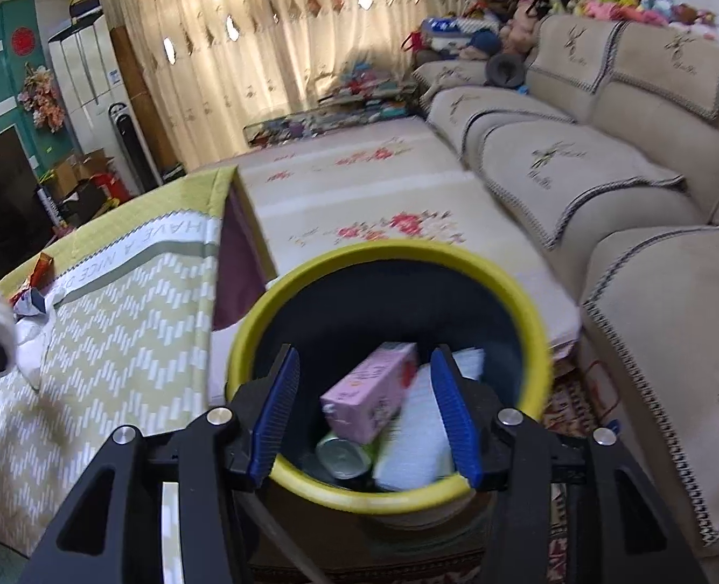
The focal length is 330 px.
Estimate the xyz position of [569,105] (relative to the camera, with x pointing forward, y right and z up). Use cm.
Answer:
(112.6, 97.7, 84.6)

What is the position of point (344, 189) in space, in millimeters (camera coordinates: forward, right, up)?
(1416, -67, 449)

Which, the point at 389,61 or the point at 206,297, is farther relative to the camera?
the point at 389,61

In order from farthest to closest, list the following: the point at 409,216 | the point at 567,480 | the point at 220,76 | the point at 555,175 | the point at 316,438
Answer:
the point at 220,76 → the point at 409,216 → the point at 555,175 → the point at 316,438 → the point at 567,480

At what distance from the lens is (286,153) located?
194.7 centimetres

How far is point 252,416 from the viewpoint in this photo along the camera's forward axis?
0.08m

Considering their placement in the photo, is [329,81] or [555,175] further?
[329,81]

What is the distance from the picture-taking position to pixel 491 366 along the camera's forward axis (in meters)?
0.26

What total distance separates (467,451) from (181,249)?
28.3cm

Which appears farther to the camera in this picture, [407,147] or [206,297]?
[407,147]

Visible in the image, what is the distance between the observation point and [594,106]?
0.98 meters

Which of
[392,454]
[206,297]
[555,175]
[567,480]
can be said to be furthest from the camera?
[555,175]

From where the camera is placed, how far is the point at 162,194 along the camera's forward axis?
0.34 m

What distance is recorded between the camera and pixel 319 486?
15.9 cm

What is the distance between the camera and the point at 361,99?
2093mm

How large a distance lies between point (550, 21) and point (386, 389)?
1986mm

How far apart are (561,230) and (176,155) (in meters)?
2.87

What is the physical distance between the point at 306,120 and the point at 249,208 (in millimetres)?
2024

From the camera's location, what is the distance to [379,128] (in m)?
1.98

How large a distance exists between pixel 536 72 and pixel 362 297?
1.79 metres

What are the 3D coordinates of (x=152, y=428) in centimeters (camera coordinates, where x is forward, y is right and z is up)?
(14.8, -11.5, -7.8)

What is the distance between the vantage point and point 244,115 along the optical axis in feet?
7.59

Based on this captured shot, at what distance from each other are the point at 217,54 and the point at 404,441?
9.246ft
